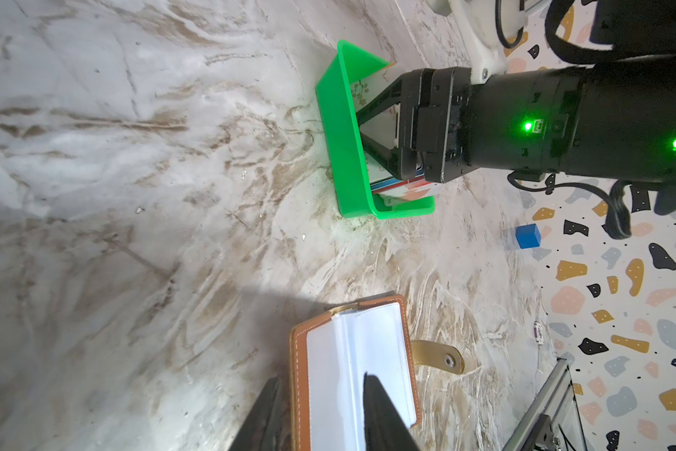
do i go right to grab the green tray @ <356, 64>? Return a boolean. true
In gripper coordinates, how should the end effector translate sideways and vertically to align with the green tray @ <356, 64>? right by 30 millimeters / up by 103 millimeters
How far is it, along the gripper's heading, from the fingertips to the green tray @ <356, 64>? 197 millimeters
